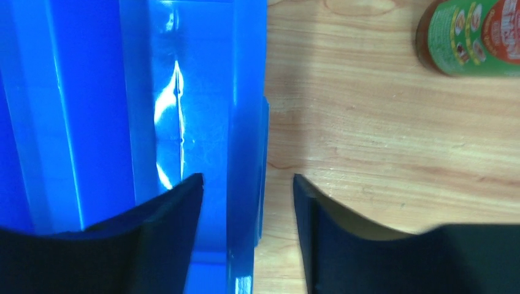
How much does the wrist need to advance for the fingertips to be even with the blue bin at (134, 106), in centimetres? A rough figure will do.
5 cm
What forward distance along the approach axis separates the fingertips from the bottle, in centimetres? A rough figure will do.
4 cm
what sideways move puts the gripper in line with the bottle, in centimetres? A rough figure will do.
right 10 cm
What is the lateral distance, with direction, from the gripper tips to the blue bin, in centimetres? A rough figure will do.
left 8 cm
